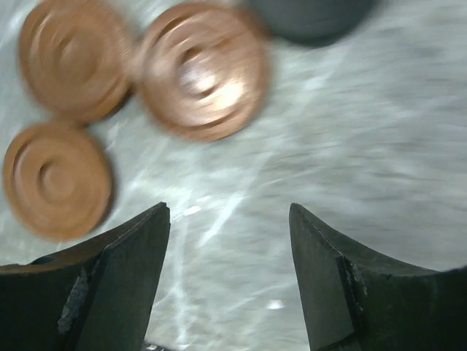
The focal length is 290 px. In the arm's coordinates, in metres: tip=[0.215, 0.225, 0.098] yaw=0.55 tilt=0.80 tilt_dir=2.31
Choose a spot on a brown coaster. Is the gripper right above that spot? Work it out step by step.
Brown coaster: at (57, 175)
Where the gripper would land: (254, 187)
Error right in the image ≈ -0.181 m
Error up in the image ≈ 0.007 m
Image right, in the arm's axes = (cos(yaw), sin(yaw)) = (cos(0.55), sin(0.55)) = (0.853, 0.523)
Image up, in the arm's axes = (-sin(yaw), cos(yaw)) = (-0.523, 0.853)
Move = error right * image right + error up * image up = -0.181 * (0.853, 0.523) + 0.007 * (-0.523, 0.853) = (-0.158, -0.089) m
Target = tip + move = (0.215, 0.225) + (-0.158, -0.089) = (0.057, 0.136) m
Length of the move = sqrt((-0.158)^2 + (-0.089)^2) = 0.181 m
Lined up (within 0.02 m)? 0.181 >= 0.02, so no
